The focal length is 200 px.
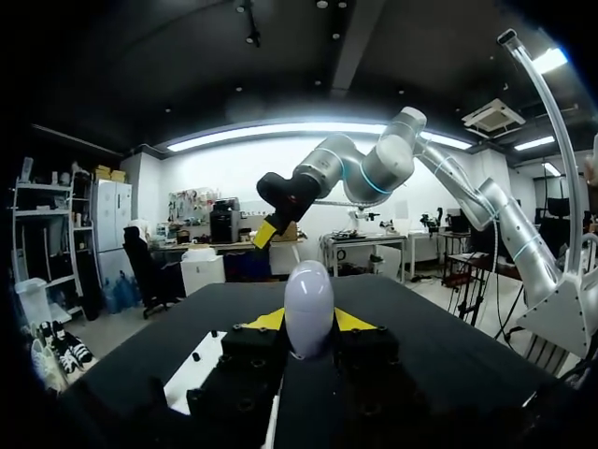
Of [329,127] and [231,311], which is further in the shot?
[329,127]

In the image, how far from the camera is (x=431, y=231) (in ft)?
8.59

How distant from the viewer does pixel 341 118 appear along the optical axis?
8.607 feet

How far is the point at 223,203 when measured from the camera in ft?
8.71

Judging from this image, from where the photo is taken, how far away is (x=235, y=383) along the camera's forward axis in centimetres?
5.3

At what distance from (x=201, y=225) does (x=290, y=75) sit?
9.359 feet

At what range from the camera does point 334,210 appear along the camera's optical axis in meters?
3.13

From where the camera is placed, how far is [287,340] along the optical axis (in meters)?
0.10

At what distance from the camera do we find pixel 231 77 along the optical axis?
6.728 feet

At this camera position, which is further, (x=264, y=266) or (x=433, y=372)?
(x=264, y=266)

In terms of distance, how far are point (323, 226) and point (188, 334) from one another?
2.87m

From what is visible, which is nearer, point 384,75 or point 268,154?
point 384,75

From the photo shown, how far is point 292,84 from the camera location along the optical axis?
242.7 cm

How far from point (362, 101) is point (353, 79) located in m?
0.49

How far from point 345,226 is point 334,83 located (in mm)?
2241

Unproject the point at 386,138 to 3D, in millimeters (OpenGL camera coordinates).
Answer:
(159, 210, -370)

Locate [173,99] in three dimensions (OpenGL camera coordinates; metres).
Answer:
(-2.327, 2.271, -2.065)
